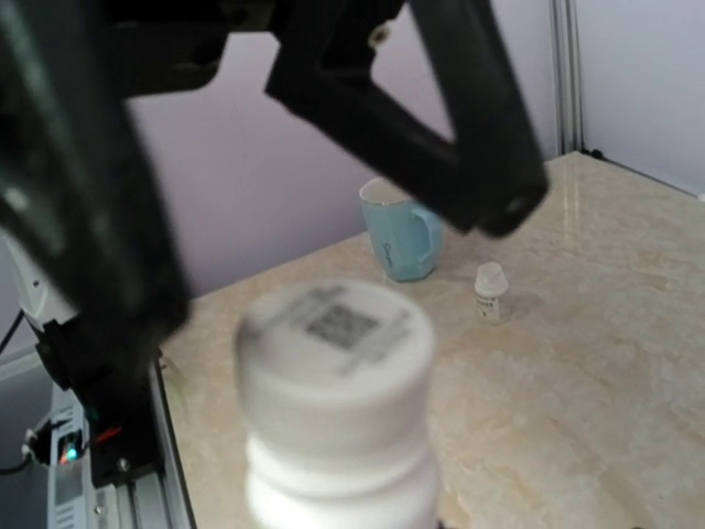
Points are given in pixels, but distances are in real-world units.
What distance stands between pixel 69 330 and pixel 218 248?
0.324m

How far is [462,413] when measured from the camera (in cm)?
47.0

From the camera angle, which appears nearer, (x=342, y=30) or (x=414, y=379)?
(x=414, y=379)

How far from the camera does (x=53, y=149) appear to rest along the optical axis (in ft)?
0.165

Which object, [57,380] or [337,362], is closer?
[337,362]

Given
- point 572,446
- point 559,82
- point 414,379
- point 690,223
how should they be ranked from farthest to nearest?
point 559,82
point 690,223
point 572,446
point 414,379

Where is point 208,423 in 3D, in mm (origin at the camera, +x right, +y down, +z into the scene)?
(-133, 153, 522)

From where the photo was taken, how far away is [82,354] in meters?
0.463

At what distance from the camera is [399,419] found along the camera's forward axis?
0.207 ft

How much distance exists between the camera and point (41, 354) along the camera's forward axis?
46.7 centimetres

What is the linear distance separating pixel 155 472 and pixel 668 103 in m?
0.791

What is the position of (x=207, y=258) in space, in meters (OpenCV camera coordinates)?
(-0.191, -0.009, 0.758)

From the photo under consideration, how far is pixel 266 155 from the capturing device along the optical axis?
0.734m

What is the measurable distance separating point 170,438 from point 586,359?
0.397 meters

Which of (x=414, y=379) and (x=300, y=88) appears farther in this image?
(x=300, y=88)

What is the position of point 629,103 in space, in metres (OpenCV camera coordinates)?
(0.431, -0.247, 0.787)

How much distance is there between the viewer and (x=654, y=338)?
489mm

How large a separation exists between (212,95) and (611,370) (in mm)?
548

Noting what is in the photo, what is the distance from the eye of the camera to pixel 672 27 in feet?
2.157

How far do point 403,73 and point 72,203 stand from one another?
0.772 m

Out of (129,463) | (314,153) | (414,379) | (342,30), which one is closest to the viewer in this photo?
(414,379)

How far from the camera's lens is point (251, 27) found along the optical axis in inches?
5.57

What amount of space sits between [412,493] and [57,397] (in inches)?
25.49
